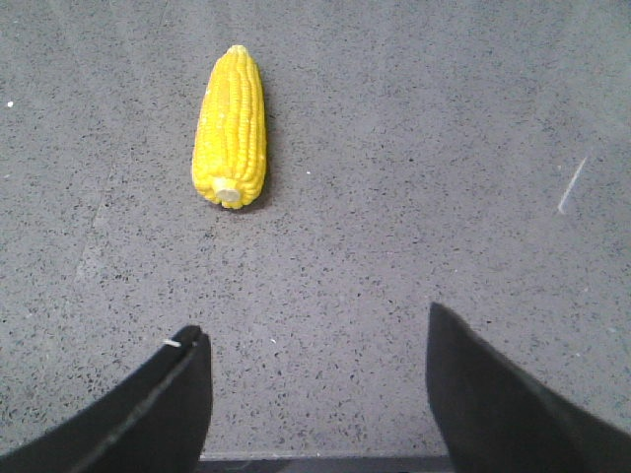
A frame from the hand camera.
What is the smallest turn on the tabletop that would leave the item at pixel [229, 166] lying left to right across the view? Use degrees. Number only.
87
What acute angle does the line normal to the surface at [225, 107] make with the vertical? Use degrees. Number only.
6
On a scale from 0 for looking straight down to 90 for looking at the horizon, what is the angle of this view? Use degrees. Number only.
36
